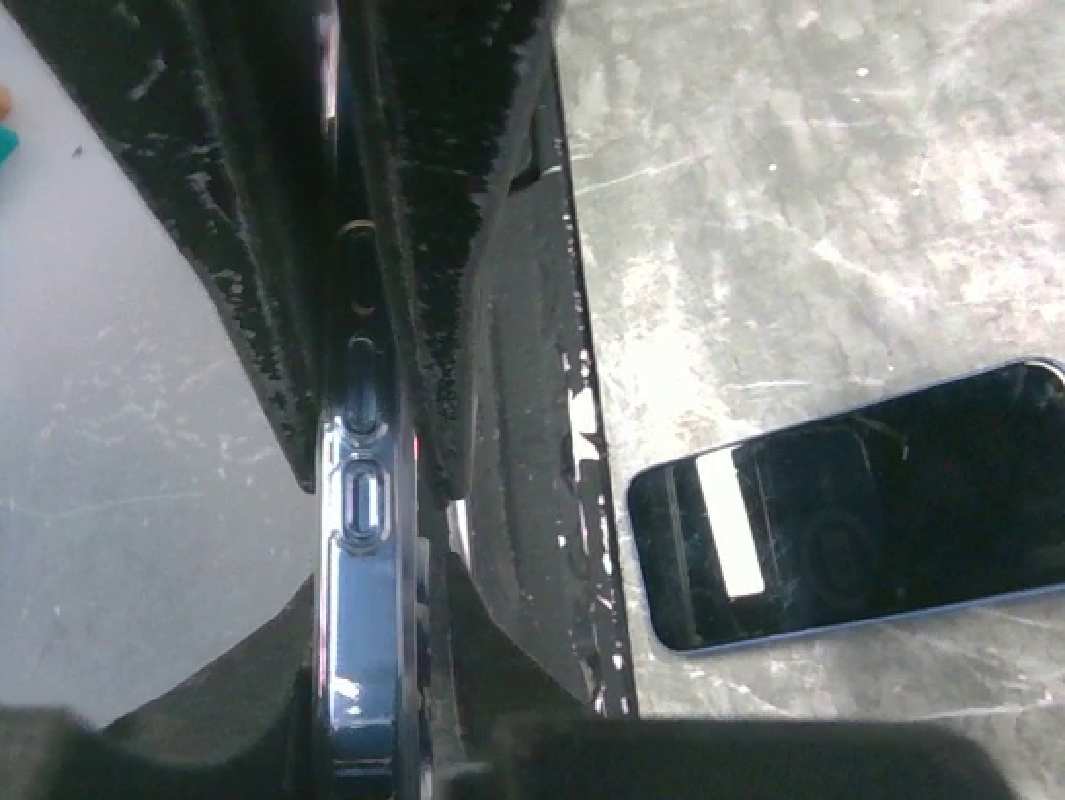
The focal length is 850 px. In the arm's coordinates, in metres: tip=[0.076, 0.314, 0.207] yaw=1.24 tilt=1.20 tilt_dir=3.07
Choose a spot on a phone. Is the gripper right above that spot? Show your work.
Phone: at (933, 502)
Where the gripper would land: (707, 626)
Error right in the picture ≈ 0.075 m
Error up in the picture ≈ 0.036 m
Picture right, in the arm's axes = (cos(yaw), sin(yaw)) = (cos(1.24), sin(1.24)) = (0.325, 0.946)
Picture up, in the arm's axes = (-sin(yaw), cos(yaw)) = (-0.946, 0.325)
Move = error right × picture right + error up × picture up = 0.075 × (0.325, 0.946) + 0.036 × (-0.946, 0.325) = (-0.010, 0.083) m
Goal = tip + move = (0.076, 0.314) + (-0.010, 0.083) = (0.066, 0.397) m
Distance to move = √((-0.010)² + 0.083²) = 0.084 m
Lined up (within 0.02 m)? 0.084 ≥ 0.02, so no
